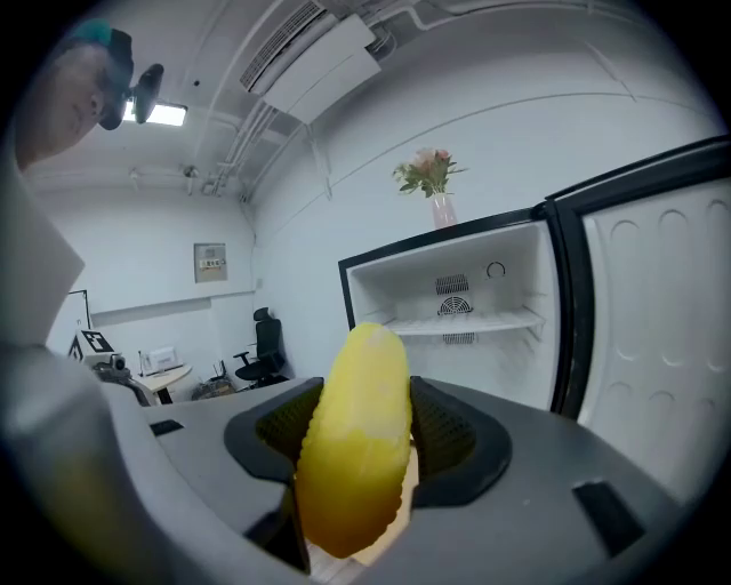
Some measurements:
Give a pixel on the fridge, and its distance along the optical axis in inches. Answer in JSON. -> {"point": [457, 331], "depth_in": 12.0}
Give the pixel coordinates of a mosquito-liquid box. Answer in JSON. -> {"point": null}
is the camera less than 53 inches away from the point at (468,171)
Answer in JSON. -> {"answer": true}
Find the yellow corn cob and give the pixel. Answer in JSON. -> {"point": [356, 440]}
